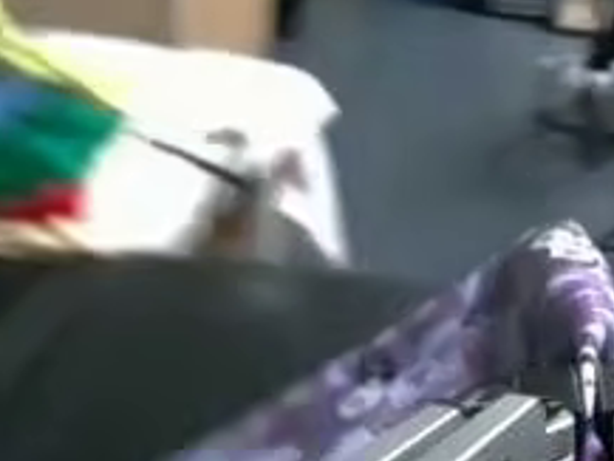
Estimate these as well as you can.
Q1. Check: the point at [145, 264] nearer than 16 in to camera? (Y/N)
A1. N

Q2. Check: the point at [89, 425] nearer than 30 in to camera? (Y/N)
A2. Y

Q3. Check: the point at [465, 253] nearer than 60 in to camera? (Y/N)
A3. N

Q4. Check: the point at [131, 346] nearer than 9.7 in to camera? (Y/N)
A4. N

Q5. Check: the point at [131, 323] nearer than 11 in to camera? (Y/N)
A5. N

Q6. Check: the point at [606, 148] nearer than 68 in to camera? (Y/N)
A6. N

